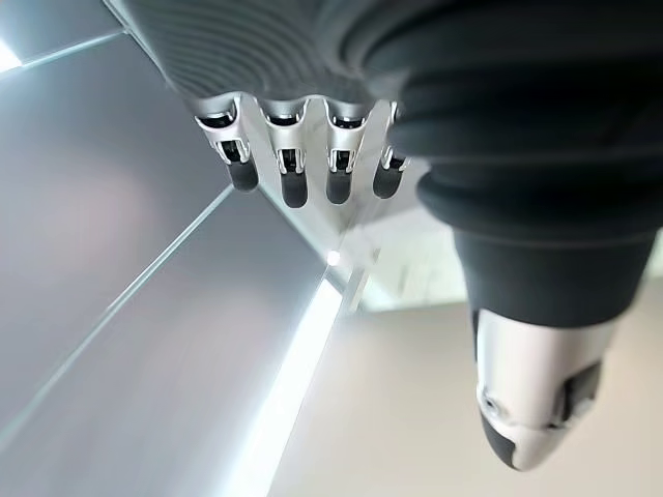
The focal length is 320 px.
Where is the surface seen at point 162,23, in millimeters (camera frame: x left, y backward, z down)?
(35, -65, -49)

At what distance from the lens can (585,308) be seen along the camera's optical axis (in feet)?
0.237

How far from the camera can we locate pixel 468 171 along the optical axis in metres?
0.064

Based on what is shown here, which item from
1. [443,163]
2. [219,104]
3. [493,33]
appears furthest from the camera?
[219,104]

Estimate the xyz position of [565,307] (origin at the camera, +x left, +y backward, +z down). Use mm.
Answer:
(-52, -73, 9)

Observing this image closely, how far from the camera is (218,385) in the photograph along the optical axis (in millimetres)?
1335

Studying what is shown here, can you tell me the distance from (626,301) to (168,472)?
1.443 metres

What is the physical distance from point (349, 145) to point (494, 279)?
0.100m

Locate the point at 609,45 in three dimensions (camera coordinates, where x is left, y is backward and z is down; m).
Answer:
(-0.035, -0.041, -0.028)

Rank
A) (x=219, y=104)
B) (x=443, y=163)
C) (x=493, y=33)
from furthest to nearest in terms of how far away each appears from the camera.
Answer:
(x=219, y=104), (x=443, y=163), (x=493, y=33)

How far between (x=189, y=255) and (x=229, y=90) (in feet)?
4.763

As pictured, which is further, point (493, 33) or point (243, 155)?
point (243, 155)

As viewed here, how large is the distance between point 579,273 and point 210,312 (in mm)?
1467

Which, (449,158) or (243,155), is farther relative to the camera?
(243,155)

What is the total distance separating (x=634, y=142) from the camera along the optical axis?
1.79 inches

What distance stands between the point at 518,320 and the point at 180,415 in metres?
1.398

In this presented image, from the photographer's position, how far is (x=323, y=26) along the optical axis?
0.189 feet

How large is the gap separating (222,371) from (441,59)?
4.852ft

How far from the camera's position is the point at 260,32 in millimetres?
63

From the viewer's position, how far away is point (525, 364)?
9.4 cm

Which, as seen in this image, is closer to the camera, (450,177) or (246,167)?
(450,177)

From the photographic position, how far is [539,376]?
3.76 inches

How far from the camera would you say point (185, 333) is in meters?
1.299
